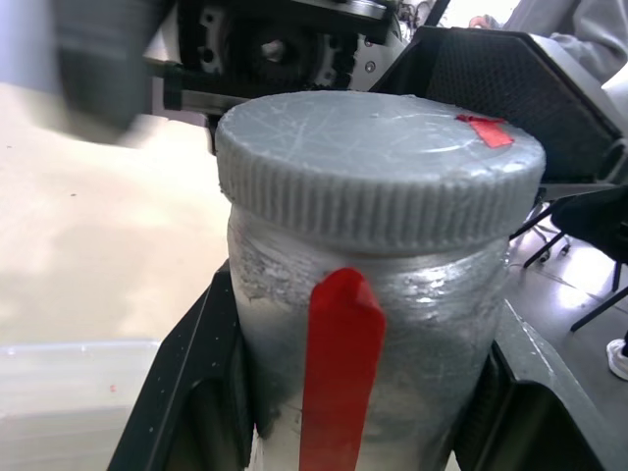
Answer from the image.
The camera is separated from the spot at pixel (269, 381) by 63 mm.
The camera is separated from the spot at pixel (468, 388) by 62 mm.
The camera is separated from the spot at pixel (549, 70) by 63 mm.
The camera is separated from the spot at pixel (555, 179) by 67 mm.
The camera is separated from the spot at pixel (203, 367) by 58 mm.
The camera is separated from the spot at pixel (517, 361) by 60 mm.
